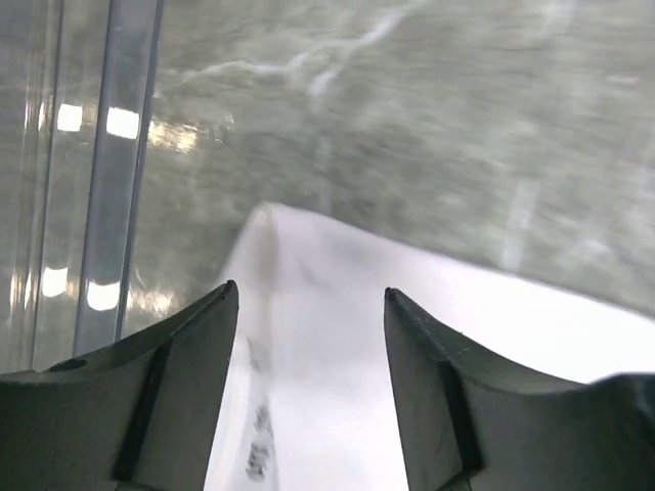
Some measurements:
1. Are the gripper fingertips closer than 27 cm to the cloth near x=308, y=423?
Yep
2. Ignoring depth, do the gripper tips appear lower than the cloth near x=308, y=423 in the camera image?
Nope
